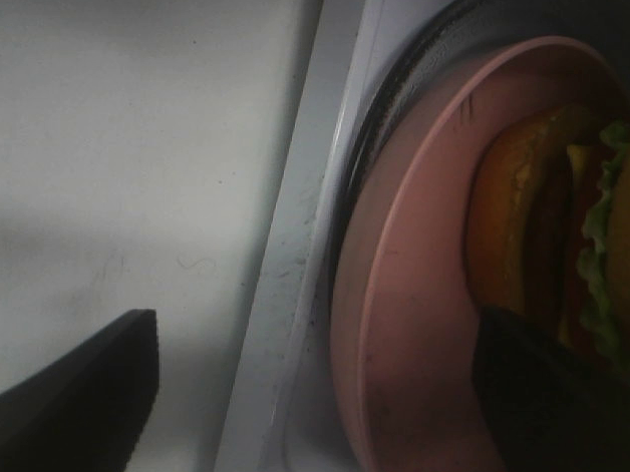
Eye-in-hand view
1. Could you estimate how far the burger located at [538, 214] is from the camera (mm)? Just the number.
204
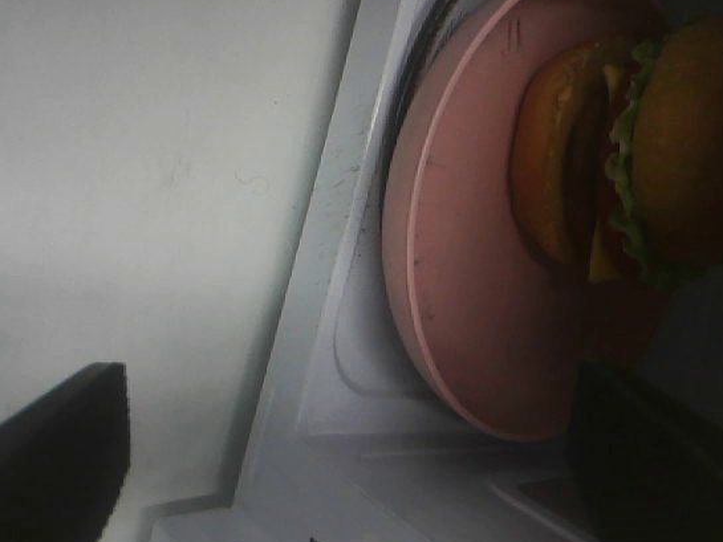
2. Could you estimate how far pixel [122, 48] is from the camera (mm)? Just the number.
224
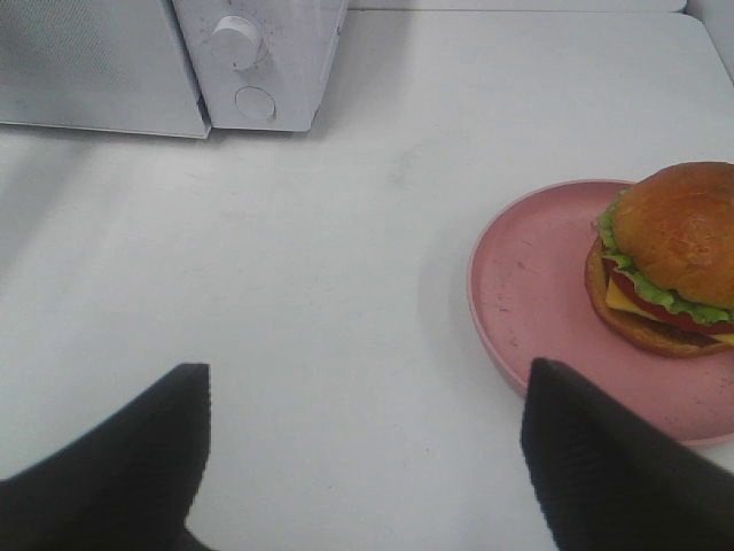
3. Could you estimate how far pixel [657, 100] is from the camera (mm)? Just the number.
545
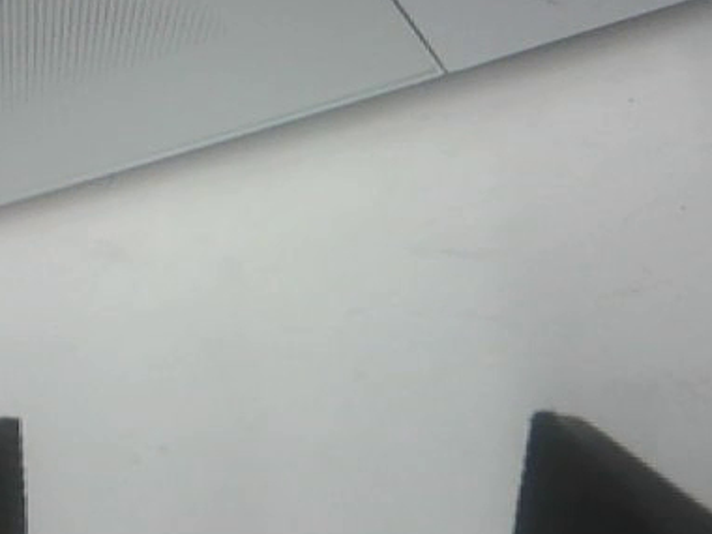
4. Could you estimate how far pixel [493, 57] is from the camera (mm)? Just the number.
235
